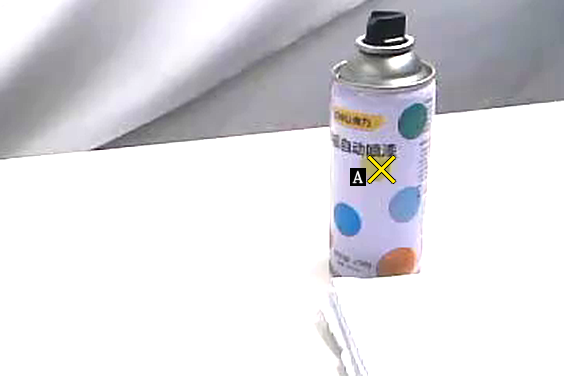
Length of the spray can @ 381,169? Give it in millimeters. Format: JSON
{"value_mm": 153}
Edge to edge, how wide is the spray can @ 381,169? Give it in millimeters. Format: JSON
{"value_mm": 57}
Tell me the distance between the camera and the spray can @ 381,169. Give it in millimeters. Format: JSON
{"value_mm": 435}
